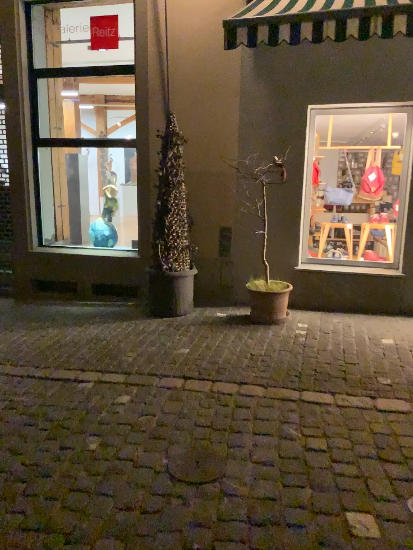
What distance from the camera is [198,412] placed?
3012mm

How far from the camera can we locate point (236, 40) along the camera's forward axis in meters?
3.73

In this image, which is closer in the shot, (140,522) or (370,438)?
(140,522)

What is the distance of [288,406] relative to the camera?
10.1 ft

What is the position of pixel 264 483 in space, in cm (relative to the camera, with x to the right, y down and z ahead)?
(29, 106, 226)

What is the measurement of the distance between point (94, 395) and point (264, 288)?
2.05 m

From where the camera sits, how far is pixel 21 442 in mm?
2676

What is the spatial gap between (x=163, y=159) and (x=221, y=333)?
1.95 metres

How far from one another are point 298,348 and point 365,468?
1.67m

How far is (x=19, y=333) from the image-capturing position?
4.68 meters

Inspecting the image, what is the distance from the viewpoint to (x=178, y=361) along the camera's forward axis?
152 inches

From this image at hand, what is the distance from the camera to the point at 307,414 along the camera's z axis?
2961 millimetres

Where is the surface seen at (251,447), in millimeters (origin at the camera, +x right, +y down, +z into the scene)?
(261, 1010, 2594)

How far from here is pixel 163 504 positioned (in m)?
2.10

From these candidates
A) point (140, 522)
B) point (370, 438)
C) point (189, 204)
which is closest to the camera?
point (140, 522)

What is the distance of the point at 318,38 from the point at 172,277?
104 inches

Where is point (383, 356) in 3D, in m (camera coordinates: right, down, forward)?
(1.47, 0.73, 3.79)

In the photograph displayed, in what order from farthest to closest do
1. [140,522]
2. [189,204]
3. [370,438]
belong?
[189,204]
[370,438]
[140,522]

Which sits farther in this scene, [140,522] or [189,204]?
[189,204]

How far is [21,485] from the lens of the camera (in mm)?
2238

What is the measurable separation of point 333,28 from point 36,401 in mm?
3524

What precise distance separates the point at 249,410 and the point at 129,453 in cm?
87
